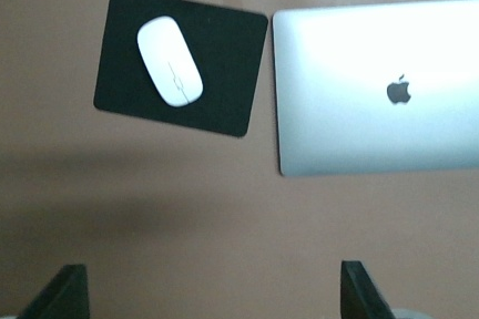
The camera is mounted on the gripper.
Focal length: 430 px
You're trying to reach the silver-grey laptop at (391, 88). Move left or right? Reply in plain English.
To bring the tool in line with the silver-grey laptop at (391, 88), nudge it right.
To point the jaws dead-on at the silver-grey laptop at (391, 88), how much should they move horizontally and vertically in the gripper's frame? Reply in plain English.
Aligning the claw with the silver-grey laptop at (391, 88) in the tool frame takes 7.7in right and 2.2in up.
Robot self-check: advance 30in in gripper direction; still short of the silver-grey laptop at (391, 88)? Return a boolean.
False
